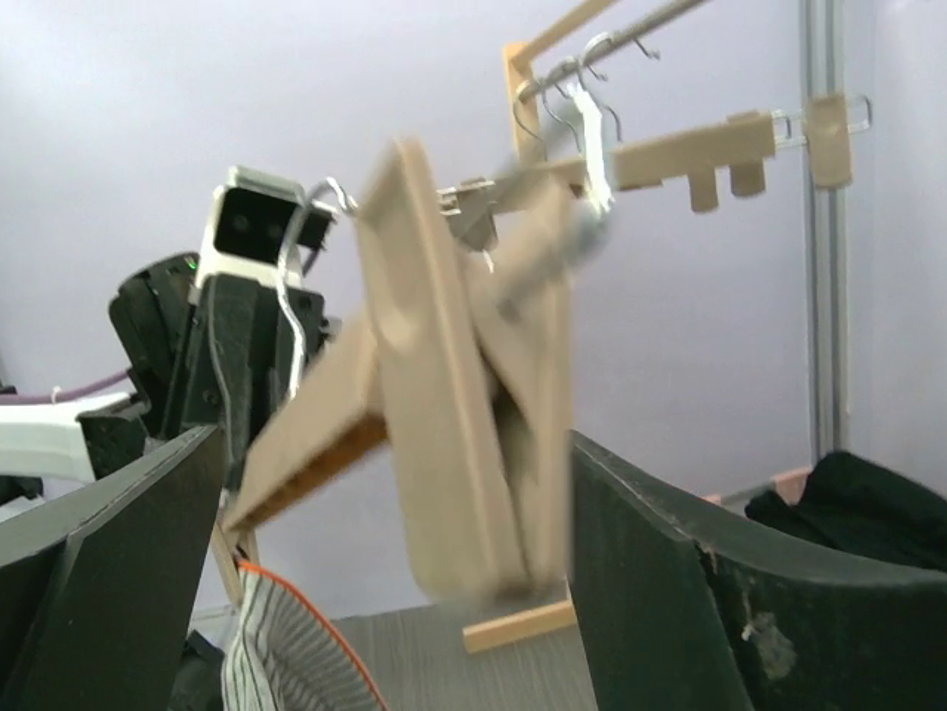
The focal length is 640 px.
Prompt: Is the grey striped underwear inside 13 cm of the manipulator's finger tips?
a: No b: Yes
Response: a

